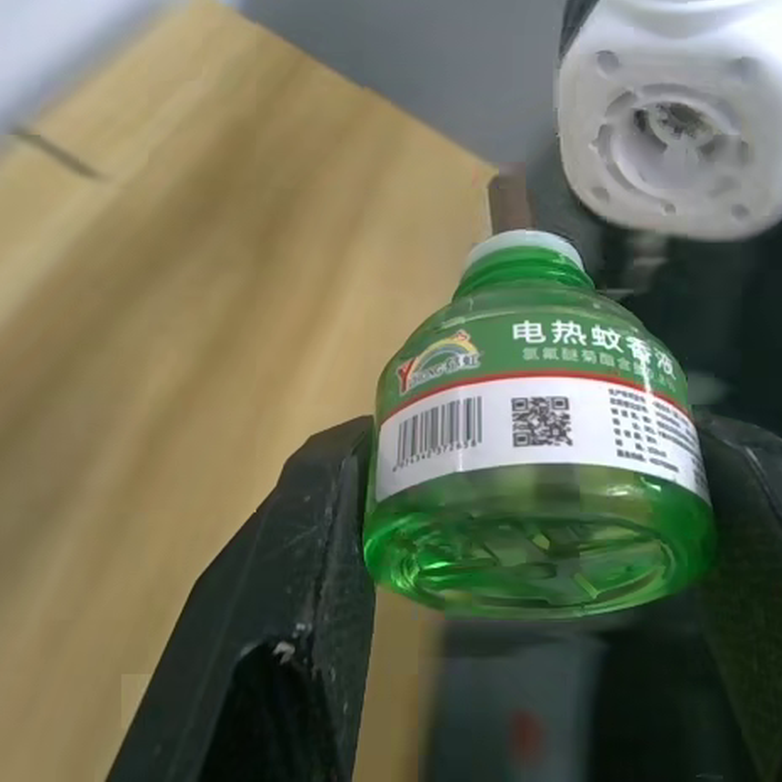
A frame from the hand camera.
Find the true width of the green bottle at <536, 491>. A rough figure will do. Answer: Probably around 4 centimeters.
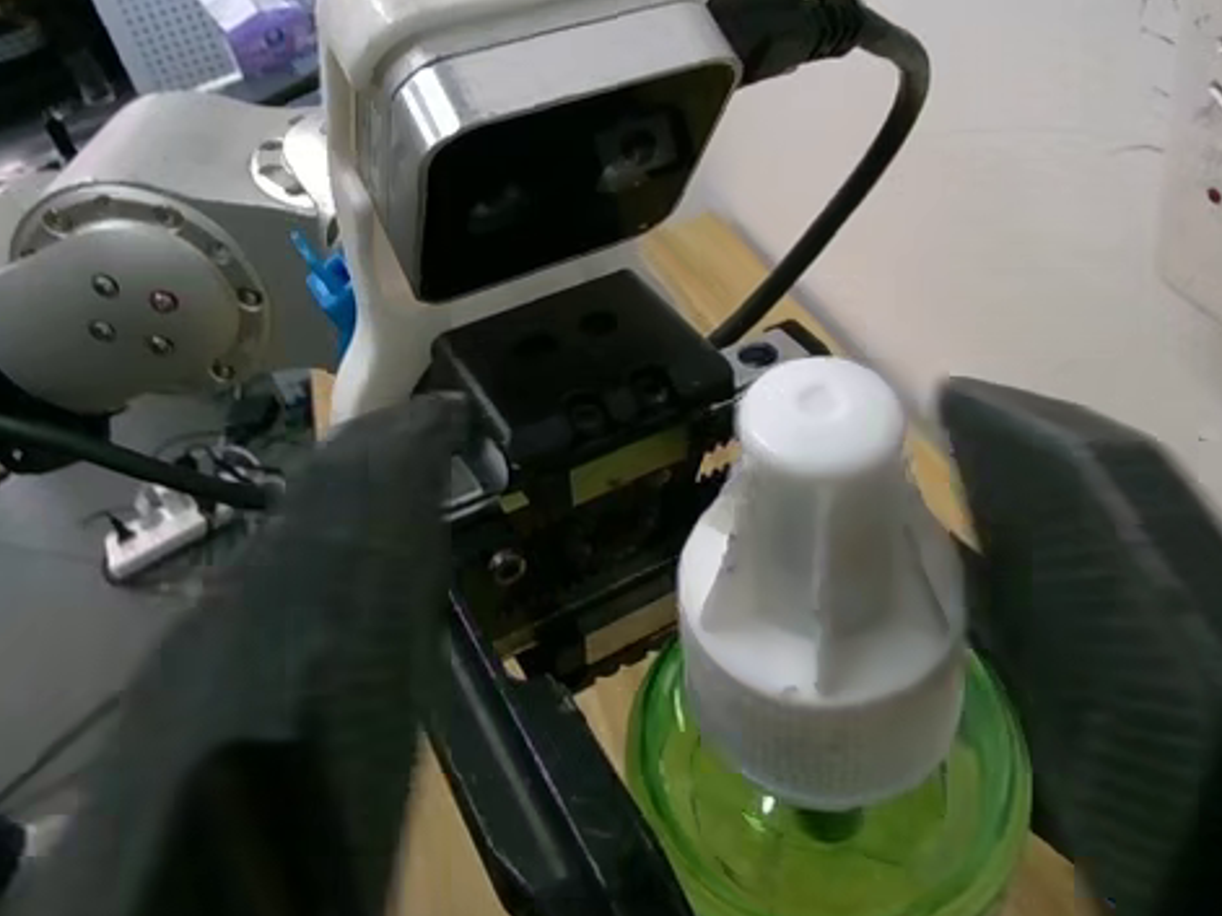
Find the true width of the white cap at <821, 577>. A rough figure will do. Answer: Probably around 3 centimeters.
